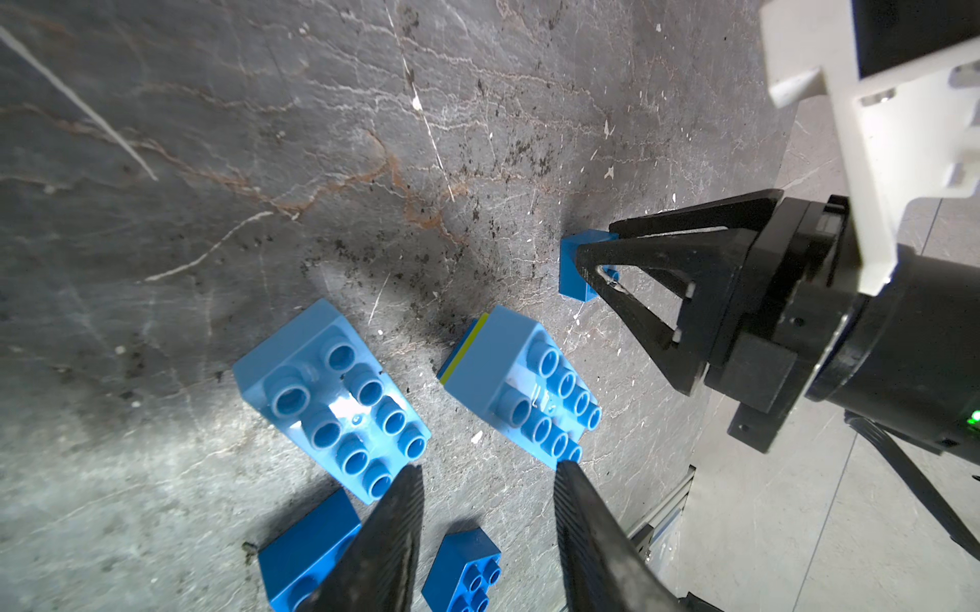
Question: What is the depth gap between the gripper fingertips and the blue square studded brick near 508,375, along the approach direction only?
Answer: ~2 centimeters

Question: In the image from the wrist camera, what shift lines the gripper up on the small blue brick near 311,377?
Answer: 5 centimeters to the left / 2 centimeters up

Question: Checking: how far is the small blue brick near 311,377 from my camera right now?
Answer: ~10 centimeters

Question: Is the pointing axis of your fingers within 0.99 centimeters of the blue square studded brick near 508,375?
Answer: No

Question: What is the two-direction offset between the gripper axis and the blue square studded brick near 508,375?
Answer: 1 centimeter to the right / 2 centimeters up

